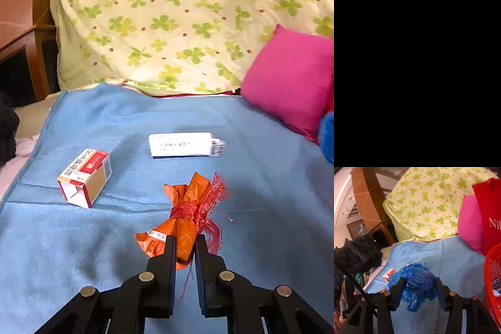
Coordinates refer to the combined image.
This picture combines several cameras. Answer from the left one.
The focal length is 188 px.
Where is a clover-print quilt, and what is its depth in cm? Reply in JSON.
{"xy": [168, 34], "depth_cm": 63.4}
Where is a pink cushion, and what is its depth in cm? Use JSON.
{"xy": [293, 77], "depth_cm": 36.4}
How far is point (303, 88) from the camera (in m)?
0.351
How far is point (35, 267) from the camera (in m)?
0.174
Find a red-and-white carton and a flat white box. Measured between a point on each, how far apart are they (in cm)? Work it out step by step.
Red-and-white carton: at (85, 178), depth ≈ 22.5 cm
Flat white box: at (183, 144), depth ≈ 30.3 cm
Offset in the image plane ≈ 14.3 cm
Depth offset = 30.3 − 22.5 = 7.8 cm
Straight-line distance = √(offset in the image plane² + depth offset²) = √(14.3² + 7.8²) = 16.3 cm
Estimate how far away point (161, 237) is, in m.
0.126
